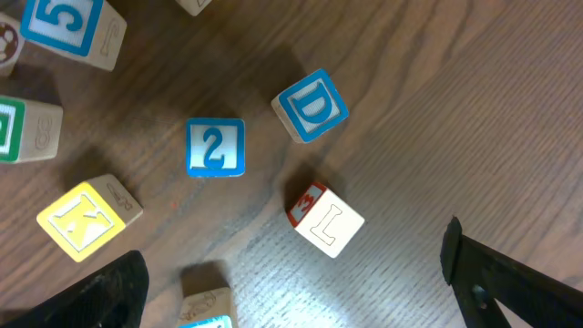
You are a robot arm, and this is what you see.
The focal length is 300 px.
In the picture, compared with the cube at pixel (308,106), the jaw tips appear lower.
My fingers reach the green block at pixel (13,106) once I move 130 mm to the left, 38 mm up and 64 mm forward.
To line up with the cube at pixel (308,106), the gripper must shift right.
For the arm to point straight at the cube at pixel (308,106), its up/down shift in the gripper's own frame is 32 mm up.
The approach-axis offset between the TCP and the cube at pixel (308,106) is 88 mm.
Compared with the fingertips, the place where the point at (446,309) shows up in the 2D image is lower.
